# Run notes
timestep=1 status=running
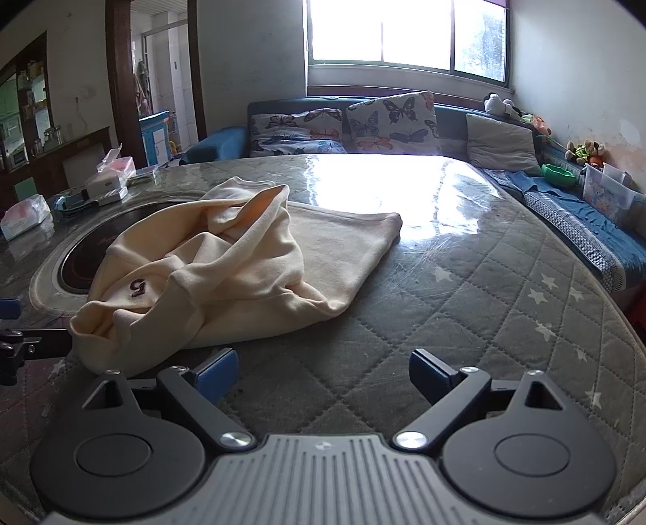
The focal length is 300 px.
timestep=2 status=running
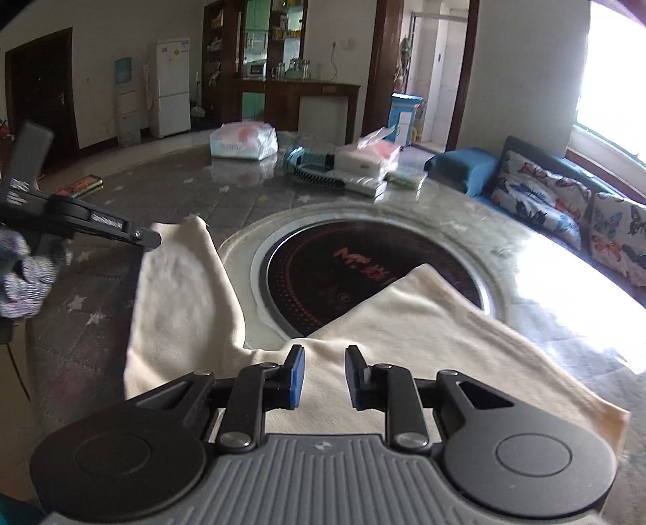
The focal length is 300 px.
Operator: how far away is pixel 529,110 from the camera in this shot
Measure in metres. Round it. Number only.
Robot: 1.36
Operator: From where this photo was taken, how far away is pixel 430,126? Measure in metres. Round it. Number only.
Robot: 3.91
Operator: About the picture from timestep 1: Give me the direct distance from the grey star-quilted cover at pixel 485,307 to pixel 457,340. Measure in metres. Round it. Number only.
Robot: 0.05
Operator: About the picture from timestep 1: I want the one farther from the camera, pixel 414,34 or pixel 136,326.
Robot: pixel 414,34
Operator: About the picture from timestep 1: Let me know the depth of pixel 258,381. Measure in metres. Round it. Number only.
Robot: 0.18
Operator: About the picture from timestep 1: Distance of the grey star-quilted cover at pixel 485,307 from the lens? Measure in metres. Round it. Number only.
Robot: 0.23
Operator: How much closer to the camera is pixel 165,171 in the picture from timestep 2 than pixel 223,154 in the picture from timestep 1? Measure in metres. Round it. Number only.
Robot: 0.90
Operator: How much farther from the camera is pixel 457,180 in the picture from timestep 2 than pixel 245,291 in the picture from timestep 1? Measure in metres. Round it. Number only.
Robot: 0.99
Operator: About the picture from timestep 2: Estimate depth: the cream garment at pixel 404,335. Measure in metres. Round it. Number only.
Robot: 0.24
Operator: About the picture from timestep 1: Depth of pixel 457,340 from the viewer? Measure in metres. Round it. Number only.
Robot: 0.20
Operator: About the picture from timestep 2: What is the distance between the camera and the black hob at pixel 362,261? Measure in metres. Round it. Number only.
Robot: 0.32
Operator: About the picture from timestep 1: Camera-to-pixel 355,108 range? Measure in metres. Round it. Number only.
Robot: 1.74
